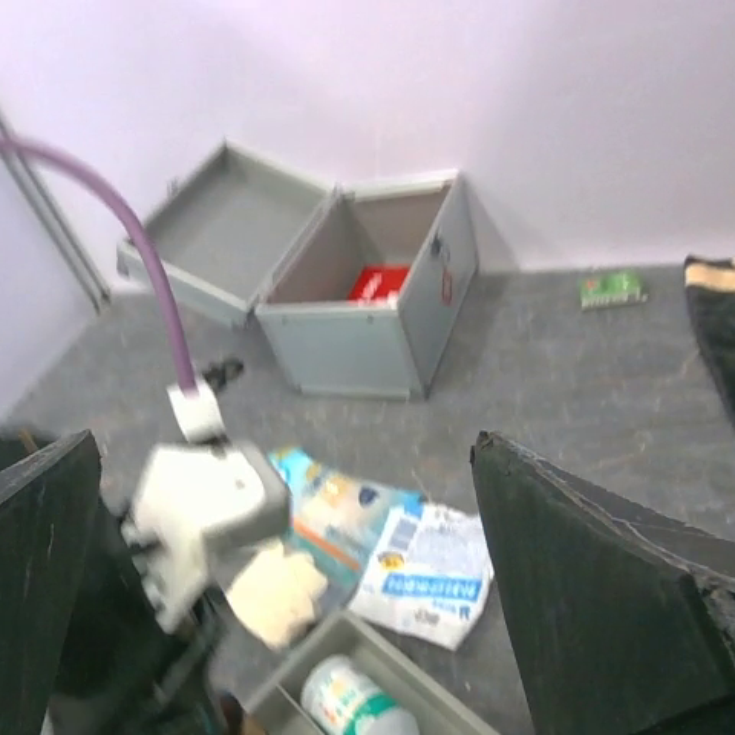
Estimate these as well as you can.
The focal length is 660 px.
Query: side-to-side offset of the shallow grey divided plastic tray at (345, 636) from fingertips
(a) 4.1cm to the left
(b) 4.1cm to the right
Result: b
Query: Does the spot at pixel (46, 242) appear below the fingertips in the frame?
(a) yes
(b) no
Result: b
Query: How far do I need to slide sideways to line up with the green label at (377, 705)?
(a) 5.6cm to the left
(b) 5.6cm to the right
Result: b
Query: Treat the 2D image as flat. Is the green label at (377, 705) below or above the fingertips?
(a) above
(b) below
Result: b
